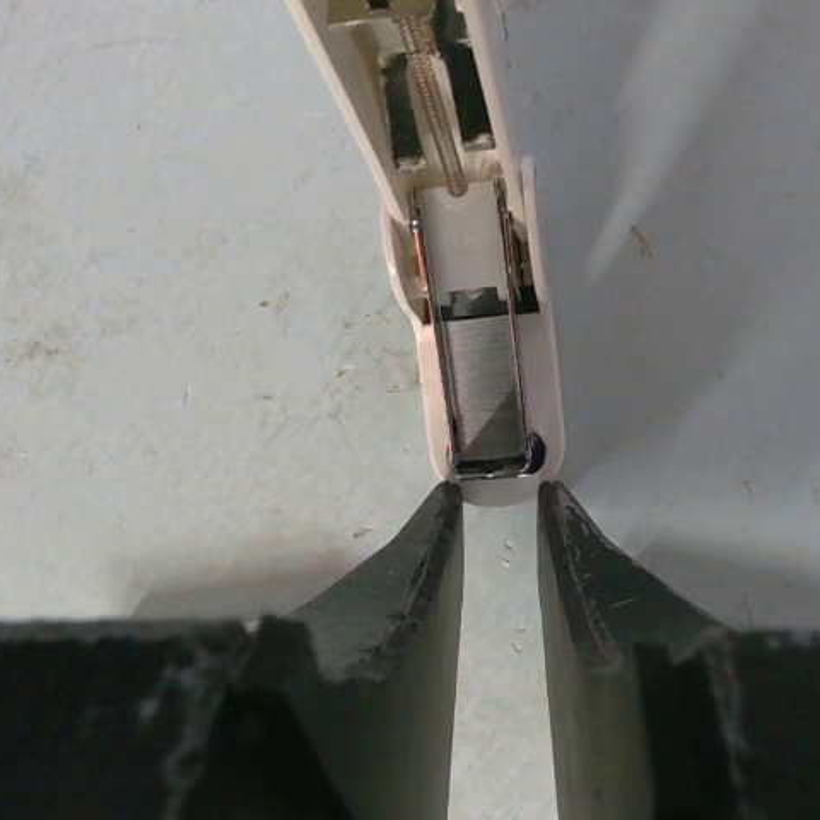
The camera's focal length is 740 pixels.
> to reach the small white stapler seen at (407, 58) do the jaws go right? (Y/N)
N
